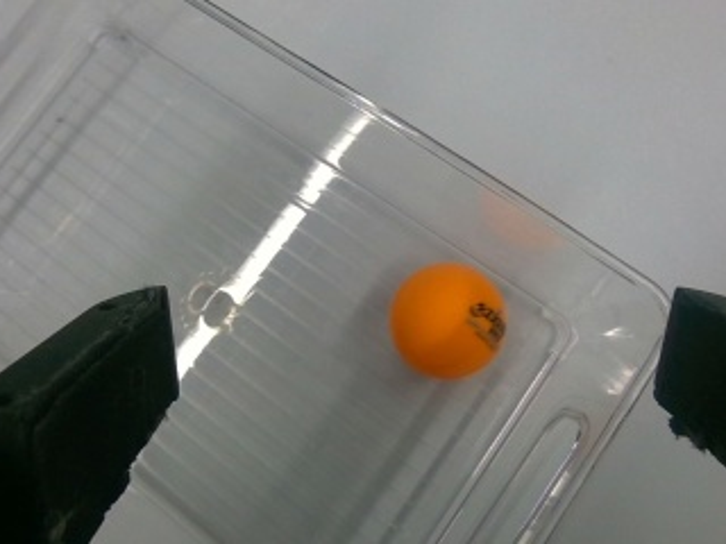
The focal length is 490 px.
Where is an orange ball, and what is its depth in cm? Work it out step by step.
Pixel: (452, 318)
Edges: (391, 321), (504, 321)
Span in the image = 504 - 391 = 113 px
Actual span: about 3.9 cm
Depth = focal length * actual span / span in the image = 490 * 3.9 / 113 = 16.9 cm
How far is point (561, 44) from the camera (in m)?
0.215
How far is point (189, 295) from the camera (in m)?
0.210
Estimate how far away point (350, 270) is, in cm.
20.5
